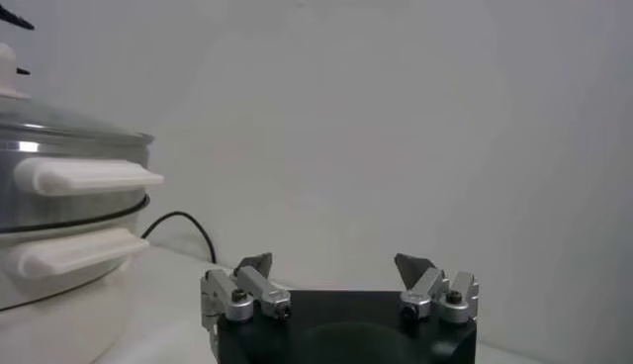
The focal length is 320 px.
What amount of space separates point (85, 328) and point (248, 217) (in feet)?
1.004

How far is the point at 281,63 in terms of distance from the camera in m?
0.537

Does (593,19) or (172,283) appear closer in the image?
(593,19)

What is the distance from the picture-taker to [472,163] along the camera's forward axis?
1.485ft

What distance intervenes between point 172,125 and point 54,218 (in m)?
0.412

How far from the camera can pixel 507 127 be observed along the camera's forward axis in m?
0.436

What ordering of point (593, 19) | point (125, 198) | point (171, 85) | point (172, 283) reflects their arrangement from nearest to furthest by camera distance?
point (125, 198) → point (593, 19) → point (172, 283) → point (171, 85)

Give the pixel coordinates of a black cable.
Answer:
[178,213]

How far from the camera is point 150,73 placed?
622mm

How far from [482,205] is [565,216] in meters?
0.100

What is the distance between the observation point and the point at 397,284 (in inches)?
19.51

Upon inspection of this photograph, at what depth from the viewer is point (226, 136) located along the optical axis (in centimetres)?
57.6

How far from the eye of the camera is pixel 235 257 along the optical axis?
581mm

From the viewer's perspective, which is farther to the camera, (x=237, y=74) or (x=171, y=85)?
(x=171, y=85)

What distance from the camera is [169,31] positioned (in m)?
0.604

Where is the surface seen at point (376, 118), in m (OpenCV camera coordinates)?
(0.085, -0.099, 0.491)

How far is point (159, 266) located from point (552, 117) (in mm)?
632

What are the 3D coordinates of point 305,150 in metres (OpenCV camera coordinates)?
(-0.025, -0.053, 0.531)
